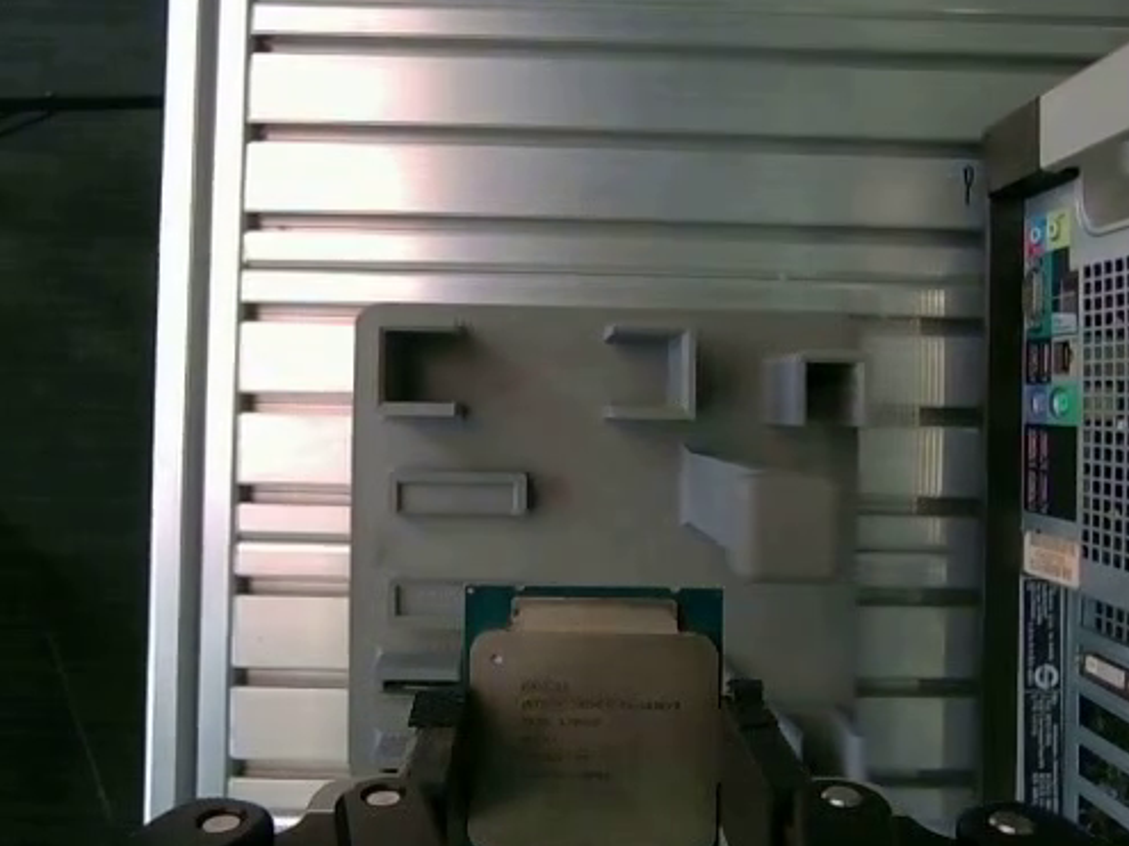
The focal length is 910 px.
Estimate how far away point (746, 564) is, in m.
0.252
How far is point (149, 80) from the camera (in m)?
1.270
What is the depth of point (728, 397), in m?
0.392
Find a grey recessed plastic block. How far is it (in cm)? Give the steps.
Location: (813, 386)
Edges: (765, 389), (865, 389)
Apparent size = 865 − 765 = 100 px
Real size ≈ 4.1 cm
Distance = focal length × real size / apparent size = 910 × 4.1 / 100 = 37.3 cm
